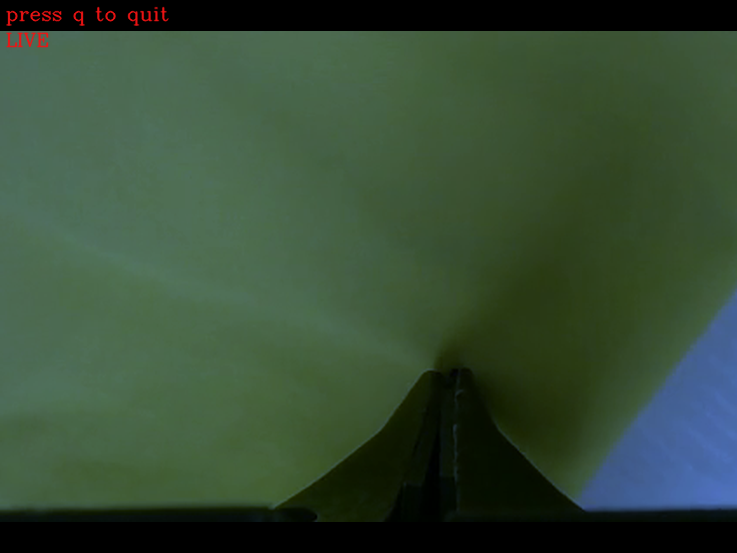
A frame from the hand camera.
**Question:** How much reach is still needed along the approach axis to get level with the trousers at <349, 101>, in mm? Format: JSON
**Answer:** {"result_mm": 31}

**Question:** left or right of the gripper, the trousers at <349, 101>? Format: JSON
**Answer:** {"result": "left"}

